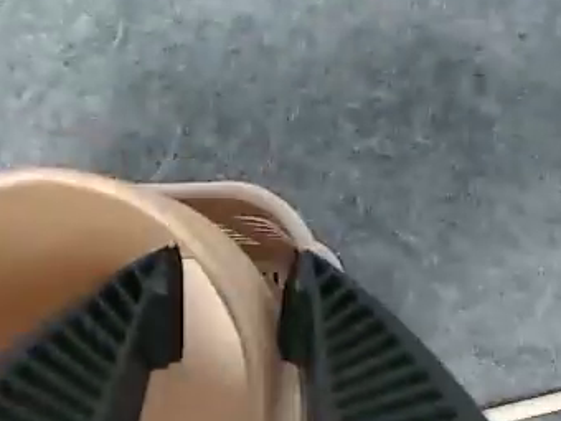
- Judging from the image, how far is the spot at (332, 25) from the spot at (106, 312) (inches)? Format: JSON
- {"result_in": 8.4}
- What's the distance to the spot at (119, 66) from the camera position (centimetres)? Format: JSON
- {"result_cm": 31.0}
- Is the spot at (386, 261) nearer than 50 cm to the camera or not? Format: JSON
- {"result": true}
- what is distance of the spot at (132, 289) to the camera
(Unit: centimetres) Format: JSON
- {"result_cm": 12.2}
